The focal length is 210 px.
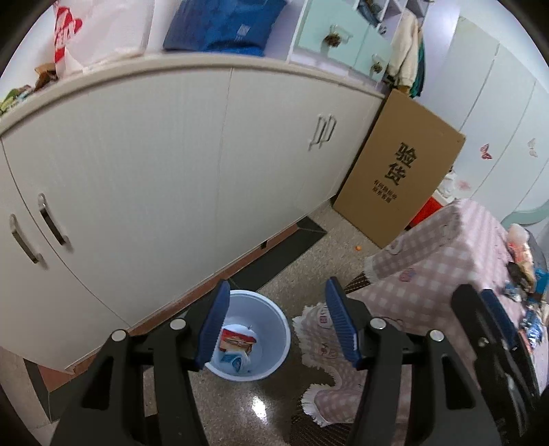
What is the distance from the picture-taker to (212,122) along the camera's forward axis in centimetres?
32.8

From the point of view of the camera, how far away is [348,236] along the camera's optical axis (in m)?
1.175

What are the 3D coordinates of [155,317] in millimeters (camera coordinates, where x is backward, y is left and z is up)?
(-609, 428, -311)

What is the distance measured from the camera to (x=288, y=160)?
1.994 feet

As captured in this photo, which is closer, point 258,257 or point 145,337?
point 145,337

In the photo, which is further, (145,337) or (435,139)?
(435,139)

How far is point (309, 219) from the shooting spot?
118.5 centimetres

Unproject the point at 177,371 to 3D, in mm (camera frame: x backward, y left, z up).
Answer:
(-52, 32, -46)

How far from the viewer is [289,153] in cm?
59.0

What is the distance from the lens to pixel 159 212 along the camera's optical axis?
0.374m

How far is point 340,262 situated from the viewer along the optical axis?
1.034 metres

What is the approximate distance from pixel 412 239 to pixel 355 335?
360 mm

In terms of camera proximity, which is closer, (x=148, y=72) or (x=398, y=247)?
(x=148, y=72)

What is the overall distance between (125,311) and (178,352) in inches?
23.62

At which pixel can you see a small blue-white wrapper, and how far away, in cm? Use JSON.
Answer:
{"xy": [235, 360], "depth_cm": 58.8}

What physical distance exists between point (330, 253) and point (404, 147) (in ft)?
2.204

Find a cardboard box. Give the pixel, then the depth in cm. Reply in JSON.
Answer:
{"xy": [398, 172], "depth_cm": 92.0}

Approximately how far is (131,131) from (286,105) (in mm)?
342

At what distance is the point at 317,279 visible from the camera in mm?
934

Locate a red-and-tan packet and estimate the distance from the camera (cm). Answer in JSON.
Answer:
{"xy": [237, 343], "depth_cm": 61.1}
